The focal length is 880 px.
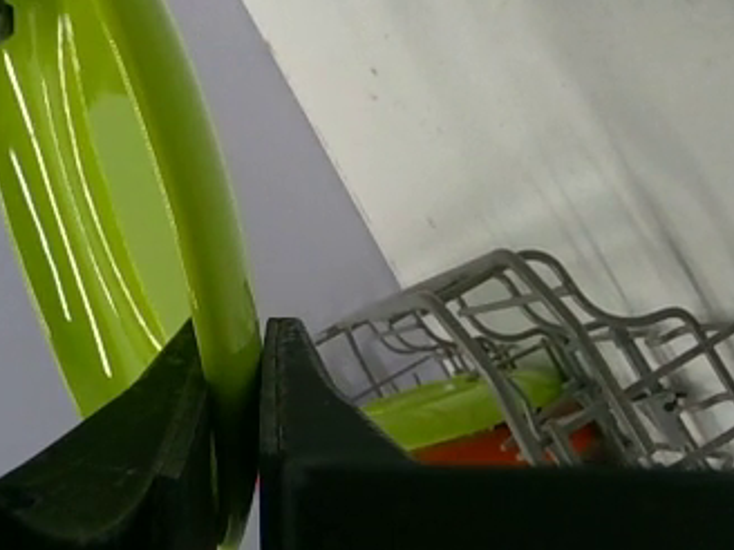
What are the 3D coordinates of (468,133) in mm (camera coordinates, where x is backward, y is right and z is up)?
(-439, 50, 71)

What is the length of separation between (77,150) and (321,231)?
533mm

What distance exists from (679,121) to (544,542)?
0.276 m

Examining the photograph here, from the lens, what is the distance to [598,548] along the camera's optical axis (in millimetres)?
34

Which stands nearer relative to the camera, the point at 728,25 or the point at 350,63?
the point at 728,25

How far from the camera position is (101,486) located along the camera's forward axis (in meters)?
0.077

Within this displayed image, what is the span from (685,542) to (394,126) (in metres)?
0.507

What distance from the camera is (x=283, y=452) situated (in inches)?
3.44

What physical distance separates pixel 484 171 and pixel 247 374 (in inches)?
13.68

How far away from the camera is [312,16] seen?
567 mm

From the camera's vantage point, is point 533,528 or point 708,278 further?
point 708,278

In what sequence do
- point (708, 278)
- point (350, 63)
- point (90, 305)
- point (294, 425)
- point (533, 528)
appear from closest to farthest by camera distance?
point (533, 528) → point (294, 425) → point (90, 305) → point (708, 278) → point (350, 63)

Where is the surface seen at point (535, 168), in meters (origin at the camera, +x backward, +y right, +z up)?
(-0.394, 0.074, 0.047)

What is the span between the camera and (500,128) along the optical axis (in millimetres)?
407

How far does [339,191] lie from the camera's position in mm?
717

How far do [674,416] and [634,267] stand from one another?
66 mm

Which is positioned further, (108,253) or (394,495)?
(108,253)

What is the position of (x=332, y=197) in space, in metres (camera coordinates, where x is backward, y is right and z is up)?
(-0.716, -0.030, 0.063)

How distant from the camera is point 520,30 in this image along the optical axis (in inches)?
13.58

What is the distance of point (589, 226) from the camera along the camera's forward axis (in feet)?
1.237

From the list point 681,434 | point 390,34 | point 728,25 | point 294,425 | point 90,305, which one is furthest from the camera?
point 390,34

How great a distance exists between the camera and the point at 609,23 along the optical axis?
0.958 feet

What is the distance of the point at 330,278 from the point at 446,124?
277 millimetres
